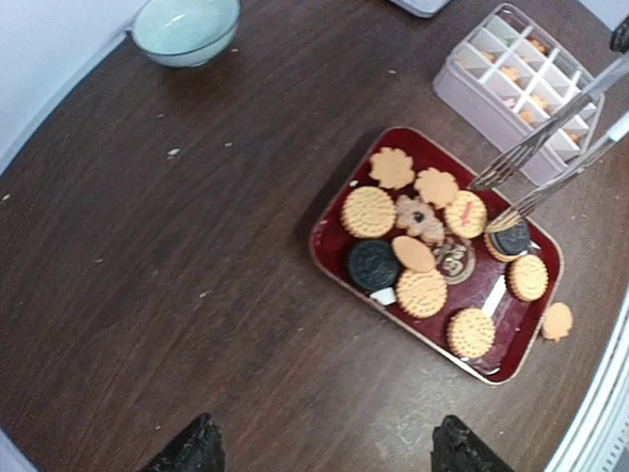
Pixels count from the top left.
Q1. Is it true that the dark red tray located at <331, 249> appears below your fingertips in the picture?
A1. no

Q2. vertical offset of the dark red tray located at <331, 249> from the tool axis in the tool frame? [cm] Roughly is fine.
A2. 4 cm down

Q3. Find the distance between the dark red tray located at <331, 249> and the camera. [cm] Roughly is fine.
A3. 32 cm

